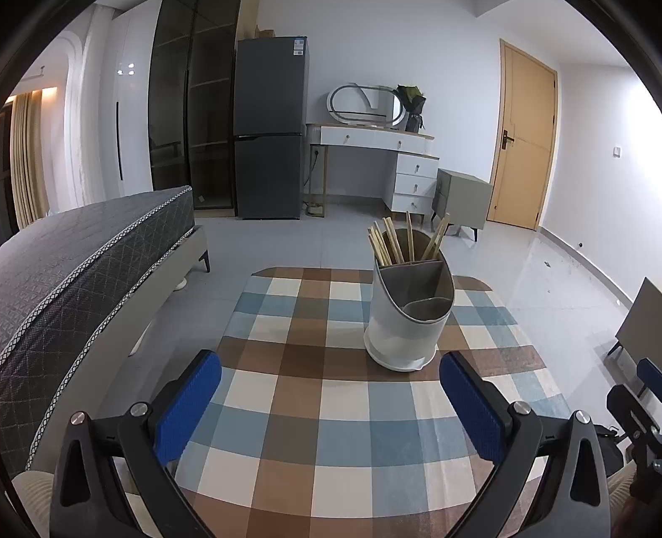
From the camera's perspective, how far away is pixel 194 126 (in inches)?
61.69

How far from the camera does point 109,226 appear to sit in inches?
24.02

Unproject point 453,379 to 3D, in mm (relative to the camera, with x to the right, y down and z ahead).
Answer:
(51, 45, 92)

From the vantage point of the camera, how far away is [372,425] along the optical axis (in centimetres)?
27.4

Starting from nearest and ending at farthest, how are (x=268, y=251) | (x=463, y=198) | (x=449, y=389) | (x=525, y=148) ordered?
1. (x=449, y=389)
2. (x=268, y=251)
3. (x=463, y=198)
4. (x=525, y=148)

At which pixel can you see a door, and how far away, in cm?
[525,139], 195.3 cm

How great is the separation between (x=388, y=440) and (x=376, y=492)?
0.071 metres

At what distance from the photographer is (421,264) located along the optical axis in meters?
0.334

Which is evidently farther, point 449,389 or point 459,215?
point 459,215

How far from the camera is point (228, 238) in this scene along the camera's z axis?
158.6 cm

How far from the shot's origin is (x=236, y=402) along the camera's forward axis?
288 mm

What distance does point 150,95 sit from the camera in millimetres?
1368

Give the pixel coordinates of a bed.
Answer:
(78, 265)

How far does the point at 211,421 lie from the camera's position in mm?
256

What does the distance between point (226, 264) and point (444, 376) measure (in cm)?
134.2

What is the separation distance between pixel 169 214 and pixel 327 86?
1.774 meters

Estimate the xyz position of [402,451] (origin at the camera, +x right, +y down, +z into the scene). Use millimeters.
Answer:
(84, 212, 240)

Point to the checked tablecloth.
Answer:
(313,453)

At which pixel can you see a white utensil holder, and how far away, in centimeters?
(407, 319), 29.3 centimeters

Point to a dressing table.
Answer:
(377, 140)

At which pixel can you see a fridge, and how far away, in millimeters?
(269, 130), 1548 millimeters

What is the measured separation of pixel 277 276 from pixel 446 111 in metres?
2.320

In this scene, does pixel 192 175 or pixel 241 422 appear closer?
pixel 241 422
